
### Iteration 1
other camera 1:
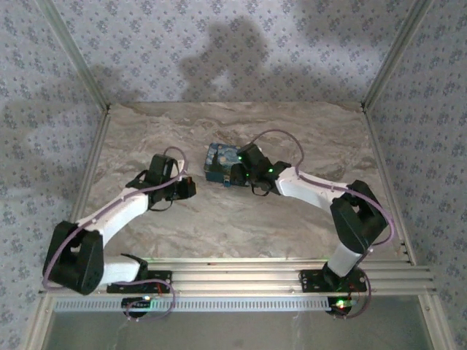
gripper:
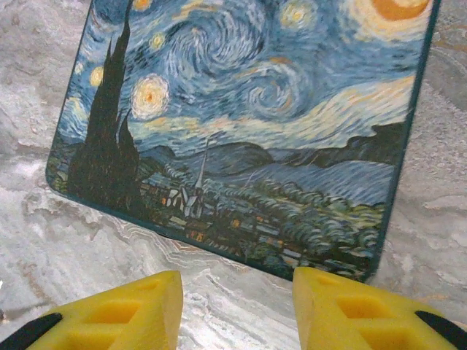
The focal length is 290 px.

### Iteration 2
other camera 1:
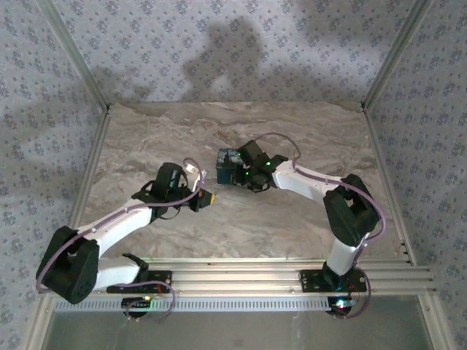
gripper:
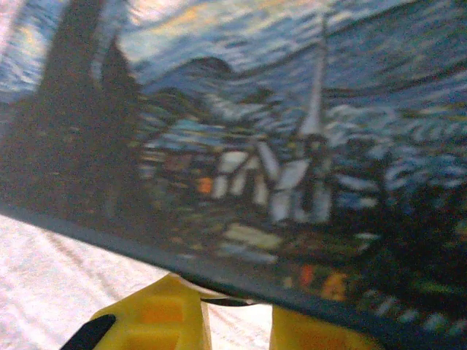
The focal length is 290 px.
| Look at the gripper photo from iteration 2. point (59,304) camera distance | 265 mm |
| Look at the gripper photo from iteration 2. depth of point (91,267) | 238 mm |
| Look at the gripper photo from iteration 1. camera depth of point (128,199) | 136 mm |
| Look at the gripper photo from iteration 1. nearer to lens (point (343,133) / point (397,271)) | point (343,133) |
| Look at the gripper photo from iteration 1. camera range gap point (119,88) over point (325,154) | 42 mm |
